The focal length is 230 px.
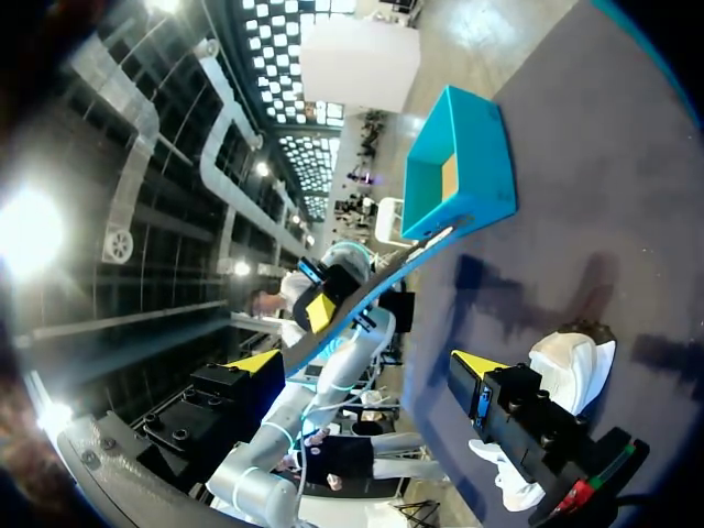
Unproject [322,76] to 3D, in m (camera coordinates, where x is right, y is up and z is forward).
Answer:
(-1.108, 4.791, 4.151)

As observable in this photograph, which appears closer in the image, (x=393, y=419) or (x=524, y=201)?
(x=524, y=201)

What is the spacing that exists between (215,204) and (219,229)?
75.2 centimetres

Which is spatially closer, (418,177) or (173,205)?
(418,177)

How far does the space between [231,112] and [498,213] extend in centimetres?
708.3

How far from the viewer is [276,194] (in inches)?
307.15

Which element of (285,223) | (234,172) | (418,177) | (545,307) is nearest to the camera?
(545,307)

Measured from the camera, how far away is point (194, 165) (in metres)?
3.808

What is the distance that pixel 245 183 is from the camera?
20.529ft

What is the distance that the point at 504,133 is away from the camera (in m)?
0.382

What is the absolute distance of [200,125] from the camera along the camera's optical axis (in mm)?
3475

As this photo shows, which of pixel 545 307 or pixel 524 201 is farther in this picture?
pixel 524 201

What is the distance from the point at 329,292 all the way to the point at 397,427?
377.9cm

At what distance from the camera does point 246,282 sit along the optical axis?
6.851 meters

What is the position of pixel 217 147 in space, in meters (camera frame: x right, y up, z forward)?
(-3.908, 3.185, 4.461)

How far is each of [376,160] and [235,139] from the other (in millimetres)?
4573

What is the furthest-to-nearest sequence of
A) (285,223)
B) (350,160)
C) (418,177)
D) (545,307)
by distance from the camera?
(285,223), (350,160), (418,177), (545,307)

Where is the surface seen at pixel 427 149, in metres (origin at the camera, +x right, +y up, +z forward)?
(0.191, 0.390, 0.654)

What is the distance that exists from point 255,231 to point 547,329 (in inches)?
323.26

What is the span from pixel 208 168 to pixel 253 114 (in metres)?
2.680

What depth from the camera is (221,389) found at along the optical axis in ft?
0.204

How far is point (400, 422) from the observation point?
2969mm

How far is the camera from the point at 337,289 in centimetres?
29.0
